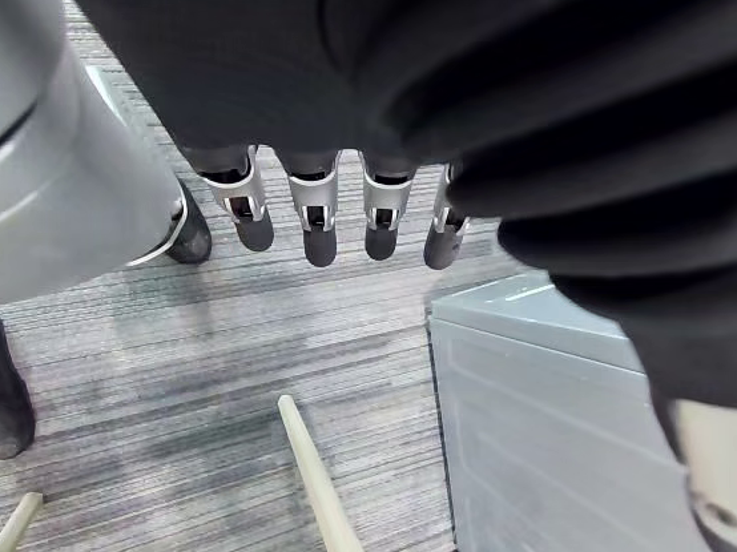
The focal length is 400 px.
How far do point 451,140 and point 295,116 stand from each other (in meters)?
0.032

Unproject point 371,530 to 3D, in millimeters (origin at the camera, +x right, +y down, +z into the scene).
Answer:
(5, 424, 655)

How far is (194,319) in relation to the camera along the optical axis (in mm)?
543

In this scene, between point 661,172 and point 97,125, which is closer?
point 661,172

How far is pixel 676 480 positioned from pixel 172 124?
44.1cm

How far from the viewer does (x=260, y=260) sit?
1.843ft

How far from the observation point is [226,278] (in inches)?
21.67

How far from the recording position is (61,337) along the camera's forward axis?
49.9 centimetres

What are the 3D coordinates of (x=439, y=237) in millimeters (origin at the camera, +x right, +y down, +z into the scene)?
(28, -15, 156)

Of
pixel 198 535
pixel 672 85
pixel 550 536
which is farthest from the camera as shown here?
pixel 198 535

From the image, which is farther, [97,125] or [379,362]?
[379,362]

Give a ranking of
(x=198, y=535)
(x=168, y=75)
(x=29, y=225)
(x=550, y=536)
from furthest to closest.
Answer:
1. (x=198, y=535)
2. (x=550, y=536)
3. (x=29, y=225)
4. (x=168, y=75)

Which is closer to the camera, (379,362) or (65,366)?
(65,366)

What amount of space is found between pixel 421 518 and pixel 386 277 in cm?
43.2

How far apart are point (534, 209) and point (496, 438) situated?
0.558 meters

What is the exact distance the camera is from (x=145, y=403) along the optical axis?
53.3 cm

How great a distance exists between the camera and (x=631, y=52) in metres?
0.042

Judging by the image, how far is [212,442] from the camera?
1.843 feet

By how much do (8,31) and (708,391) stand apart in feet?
0.516

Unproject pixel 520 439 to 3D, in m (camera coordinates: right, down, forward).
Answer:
(0.194, 0.210, 0.497)

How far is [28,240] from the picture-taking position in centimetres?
14.8

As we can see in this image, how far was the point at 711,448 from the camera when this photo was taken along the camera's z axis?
0.223ft

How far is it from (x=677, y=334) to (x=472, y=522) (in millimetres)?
739
